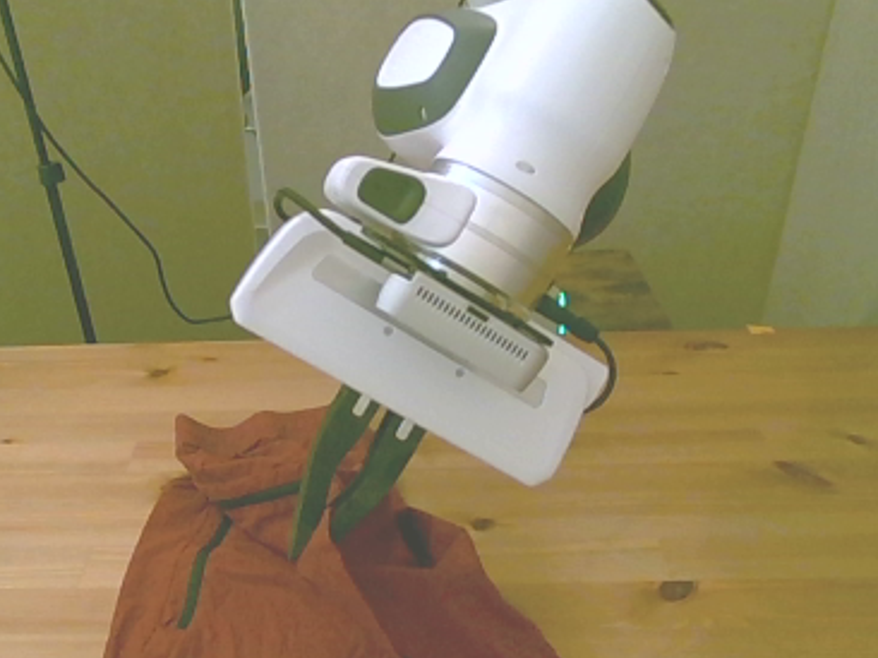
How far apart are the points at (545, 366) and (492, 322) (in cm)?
3.9
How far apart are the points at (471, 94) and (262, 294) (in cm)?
15.5
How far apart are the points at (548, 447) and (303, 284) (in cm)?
16.3
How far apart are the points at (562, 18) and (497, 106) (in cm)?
5.3
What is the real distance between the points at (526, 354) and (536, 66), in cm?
14.7
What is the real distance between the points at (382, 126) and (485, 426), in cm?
19.1
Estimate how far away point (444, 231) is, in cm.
46.8
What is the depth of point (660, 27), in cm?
47.5
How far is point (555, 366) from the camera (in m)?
0.512
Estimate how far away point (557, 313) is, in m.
0.520
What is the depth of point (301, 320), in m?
0.486
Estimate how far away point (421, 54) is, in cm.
52.6
